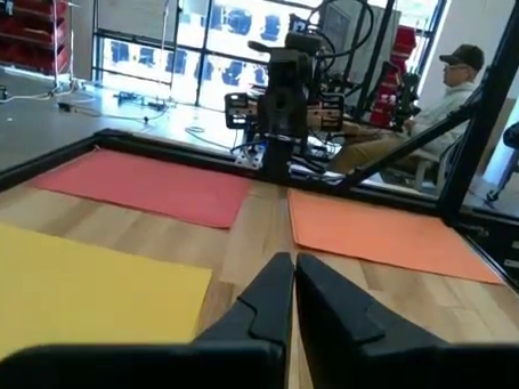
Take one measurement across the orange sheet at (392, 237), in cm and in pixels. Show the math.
Actual size ≈ 30.4 cm
Edges: (291, 217), (473, 253)
Size in pixels = √((473 − 291)² + (253 − 217)²) = 186 px
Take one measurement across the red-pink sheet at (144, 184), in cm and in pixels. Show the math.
Actual size ≈ 31.1 cm
Edges: (58, 167), (241, 205)
Size in pixels = √((241 − 58)² + (205 − 167)²) = 187 px
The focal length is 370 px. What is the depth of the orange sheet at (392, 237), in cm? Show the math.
Distance = focal length × actual size / size in pixels = 370 × 30.4 / 186 = 60.5 cm
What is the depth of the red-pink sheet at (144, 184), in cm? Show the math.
Distance = focal length × actual size / size in pixels = 370 × 31.1 / 187 = 61.5 cm
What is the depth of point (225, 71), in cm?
397.2
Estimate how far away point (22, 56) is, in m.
3.873
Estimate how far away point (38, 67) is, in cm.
391.4
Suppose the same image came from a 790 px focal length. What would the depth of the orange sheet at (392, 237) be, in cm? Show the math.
Distance = focal length × actual size / size in pixels = 790 × 30.4 / 186 = 129.1 cm
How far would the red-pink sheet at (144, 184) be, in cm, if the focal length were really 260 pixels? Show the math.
Distance = focal length × actual size / size in pixels = 260 × 31.1 / 187 = 43.2 cm
